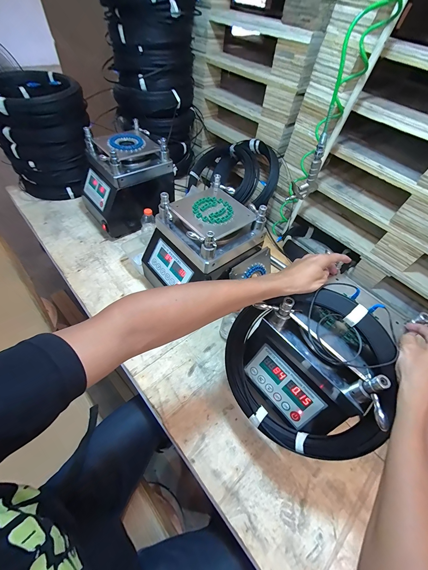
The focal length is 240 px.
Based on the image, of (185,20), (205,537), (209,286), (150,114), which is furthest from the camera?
(150,114)

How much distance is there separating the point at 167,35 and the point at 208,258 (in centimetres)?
85.2

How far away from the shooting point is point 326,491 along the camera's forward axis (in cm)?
49.5

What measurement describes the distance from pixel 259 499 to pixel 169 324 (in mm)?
450

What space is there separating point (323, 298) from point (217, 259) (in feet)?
0.829

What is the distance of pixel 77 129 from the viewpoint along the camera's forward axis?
78.8 centimetres

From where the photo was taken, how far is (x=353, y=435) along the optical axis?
1.248ft

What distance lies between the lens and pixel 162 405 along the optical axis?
1.857 ft

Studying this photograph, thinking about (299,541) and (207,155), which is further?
(207,155)

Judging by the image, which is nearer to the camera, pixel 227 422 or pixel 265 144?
pixel 227 422

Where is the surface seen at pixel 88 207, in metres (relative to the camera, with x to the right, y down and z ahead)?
(-0.518, -0.320, 0.974)

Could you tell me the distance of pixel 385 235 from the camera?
780 millimetres

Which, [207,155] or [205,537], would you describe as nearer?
[205,537]

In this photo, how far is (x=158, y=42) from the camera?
0.819m

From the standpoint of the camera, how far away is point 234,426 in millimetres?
553

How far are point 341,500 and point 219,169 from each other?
1.187m

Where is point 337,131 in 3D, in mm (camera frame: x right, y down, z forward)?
(363, -450, 693)

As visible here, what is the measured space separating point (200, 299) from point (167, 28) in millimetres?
1022

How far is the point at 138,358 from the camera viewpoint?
24.69 inches

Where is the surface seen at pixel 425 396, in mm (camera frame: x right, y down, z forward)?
(275, 145, 306)

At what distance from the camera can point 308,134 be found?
0.818 m

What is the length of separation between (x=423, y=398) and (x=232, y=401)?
0.386 metres

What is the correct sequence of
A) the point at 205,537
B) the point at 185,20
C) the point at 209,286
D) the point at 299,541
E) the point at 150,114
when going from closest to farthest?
1. the point at 209,286
2. the point at 299,541
3. the point at 205,537
4. the point at 185,20
5. the point at 150,114
